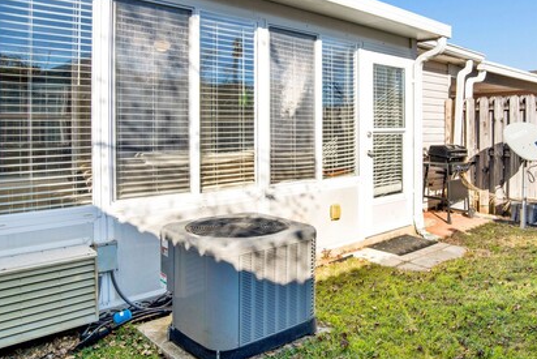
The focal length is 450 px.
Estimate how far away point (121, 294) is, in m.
3.266
